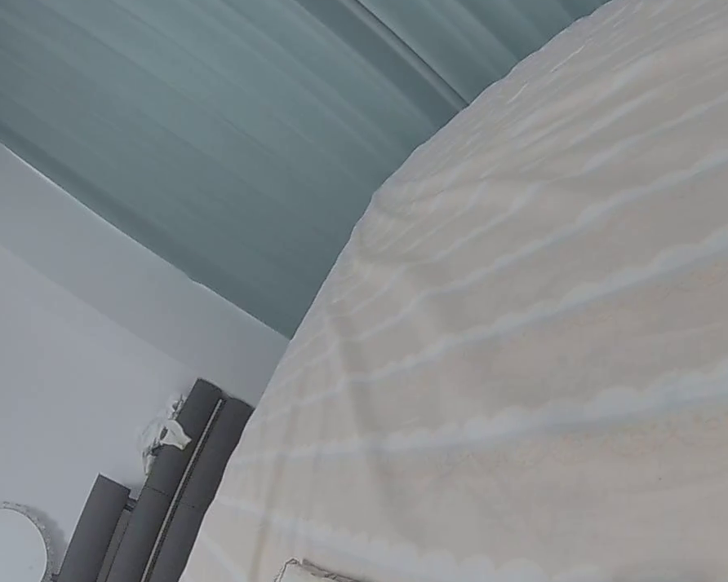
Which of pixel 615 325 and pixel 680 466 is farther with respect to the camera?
pixel 615 325

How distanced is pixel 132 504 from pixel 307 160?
169.5 cm

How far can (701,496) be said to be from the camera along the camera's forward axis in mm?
90

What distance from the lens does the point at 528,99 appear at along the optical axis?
25.01 inches

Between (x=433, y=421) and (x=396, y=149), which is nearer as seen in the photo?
(x=433, y=421)

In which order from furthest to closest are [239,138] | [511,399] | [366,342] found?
[239,138] → [366,342] → [511,399]

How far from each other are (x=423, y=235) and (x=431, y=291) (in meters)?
0.18

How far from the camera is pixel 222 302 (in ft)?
8.07

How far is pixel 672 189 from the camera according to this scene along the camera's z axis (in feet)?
0.67

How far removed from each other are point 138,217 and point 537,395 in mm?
2433

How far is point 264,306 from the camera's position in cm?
242.5

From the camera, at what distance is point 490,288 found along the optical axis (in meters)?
0.31

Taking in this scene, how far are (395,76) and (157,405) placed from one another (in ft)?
6.14

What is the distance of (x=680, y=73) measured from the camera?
0.29m

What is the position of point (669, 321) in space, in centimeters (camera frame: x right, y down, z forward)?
(12.6, 0.7, 14.8)

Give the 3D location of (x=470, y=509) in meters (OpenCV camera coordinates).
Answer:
(0.047, 0.103, 0.178)

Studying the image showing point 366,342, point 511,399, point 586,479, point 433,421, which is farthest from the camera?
point 366,342

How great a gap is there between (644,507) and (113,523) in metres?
2.25

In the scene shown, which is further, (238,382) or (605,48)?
(238,382)

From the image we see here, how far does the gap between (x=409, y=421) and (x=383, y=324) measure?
0.609 feet

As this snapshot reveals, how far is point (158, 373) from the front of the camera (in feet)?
7.16

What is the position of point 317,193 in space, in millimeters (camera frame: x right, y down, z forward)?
(-195, -393, 1796)

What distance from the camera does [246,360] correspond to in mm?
2383
